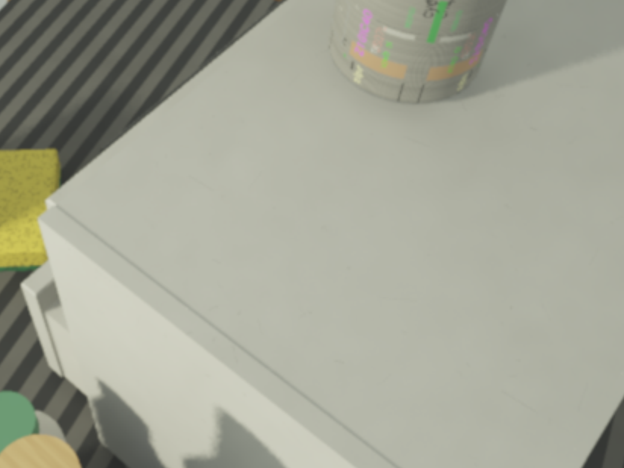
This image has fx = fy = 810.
How far away does the sponge located at (9, 209) sit from the point where this was shot?
[1] 6 inches
[2] 22 inches
[3] 12 inches
[4] 41 inches
2
What depth would a depth sensor at the camera report for the spot at (500, 341)?
[1] 11 inches
[2] 7 inches
1
Which has the larger depth value, the spot at (56, 367) or the spot at (592, 338)?
[1] the spot at (56, 367)
[2] the spot at (592, 338)
1
Compute the depth of the spot at (244, 237) in camera coordinates.
[1] 25 inches
[2] 6 inches
[3] 12 inches
3
From the camera's point of view, is the spot at (156, 411) or the spot at (176, 52) farther away?
[1] the spot at (176, 52)
[2] the spot at (156, 411)
1
Checking: how far is the spot at (11, 108) from my camera right now?
[1] 39 inches
[2] 25 inches
2
